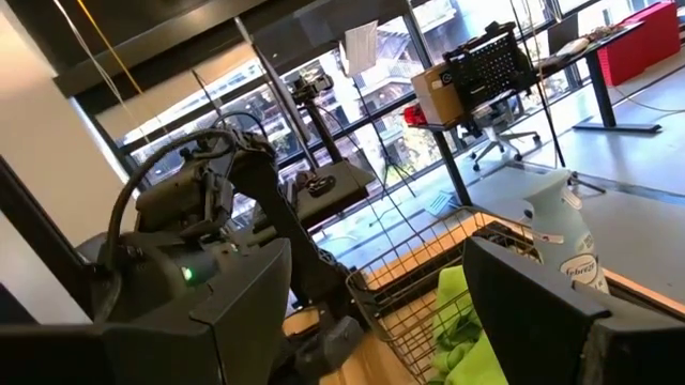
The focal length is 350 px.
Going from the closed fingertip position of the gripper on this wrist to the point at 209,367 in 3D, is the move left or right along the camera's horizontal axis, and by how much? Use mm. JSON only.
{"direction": "left", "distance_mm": 34}

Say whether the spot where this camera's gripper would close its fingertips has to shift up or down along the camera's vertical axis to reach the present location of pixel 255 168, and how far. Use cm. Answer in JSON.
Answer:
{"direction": "up", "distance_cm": 5.6}

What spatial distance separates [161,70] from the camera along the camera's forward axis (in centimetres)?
330.0

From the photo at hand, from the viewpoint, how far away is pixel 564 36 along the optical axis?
2637 mm

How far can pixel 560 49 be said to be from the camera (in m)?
2.54

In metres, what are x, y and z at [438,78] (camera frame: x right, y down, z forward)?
(0.586, -0.752, 2.287)

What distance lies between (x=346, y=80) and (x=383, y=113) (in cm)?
51.7

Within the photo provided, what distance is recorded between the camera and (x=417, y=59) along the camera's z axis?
3.64 m

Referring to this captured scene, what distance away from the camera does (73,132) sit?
3096 mm

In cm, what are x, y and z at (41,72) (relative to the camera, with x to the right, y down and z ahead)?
(-269.2, -105.0, 299.8)

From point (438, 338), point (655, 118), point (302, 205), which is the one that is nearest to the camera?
point (438, 338)

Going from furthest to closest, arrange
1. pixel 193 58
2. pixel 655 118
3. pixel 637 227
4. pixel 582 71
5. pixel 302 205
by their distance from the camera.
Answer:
pixel 582 71
pixel 193 58
pixel 655 118
pixel 637 227
pixel 302 205

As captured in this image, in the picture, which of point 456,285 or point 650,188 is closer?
point 456,285

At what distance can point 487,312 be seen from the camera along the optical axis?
0.299ft

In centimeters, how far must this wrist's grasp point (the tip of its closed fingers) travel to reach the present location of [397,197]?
361.5

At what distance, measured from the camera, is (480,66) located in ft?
7.25

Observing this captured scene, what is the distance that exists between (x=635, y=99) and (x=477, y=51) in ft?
6.66

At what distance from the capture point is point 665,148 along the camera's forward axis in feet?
7.55

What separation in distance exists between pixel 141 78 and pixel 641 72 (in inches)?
196.76

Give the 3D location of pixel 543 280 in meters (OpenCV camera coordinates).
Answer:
(0.042, 0.019, 0.074)

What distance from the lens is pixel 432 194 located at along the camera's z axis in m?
3.30

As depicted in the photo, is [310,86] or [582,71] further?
[582,71]

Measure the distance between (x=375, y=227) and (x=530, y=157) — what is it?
1.55 m

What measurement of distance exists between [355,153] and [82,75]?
2628 millimetres

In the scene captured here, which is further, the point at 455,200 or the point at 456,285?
the point at 455,200

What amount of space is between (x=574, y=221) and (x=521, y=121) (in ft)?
12.17

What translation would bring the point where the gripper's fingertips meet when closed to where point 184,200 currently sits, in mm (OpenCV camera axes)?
(-156, -11, 196)
